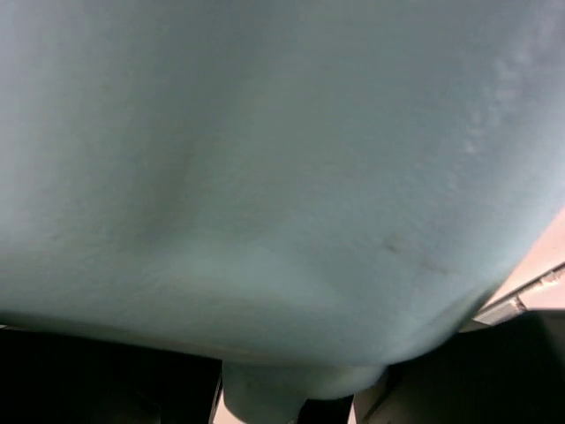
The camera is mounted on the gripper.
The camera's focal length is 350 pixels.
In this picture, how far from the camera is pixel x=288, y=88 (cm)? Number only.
4.1
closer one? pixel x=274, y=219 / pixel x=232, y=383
pixel x=274, y=219
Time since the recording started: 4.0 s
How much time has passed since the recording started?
4.0 s
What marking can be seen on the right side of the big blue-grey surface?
Small faint brownish marks
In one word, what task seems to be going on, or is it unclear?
Unclear
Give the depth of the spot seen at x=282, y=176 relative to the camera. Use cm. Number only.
4.5
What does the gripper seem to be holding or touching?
It seems to be touching or very close to a large, smooth blue-grey object that fills most of the view.
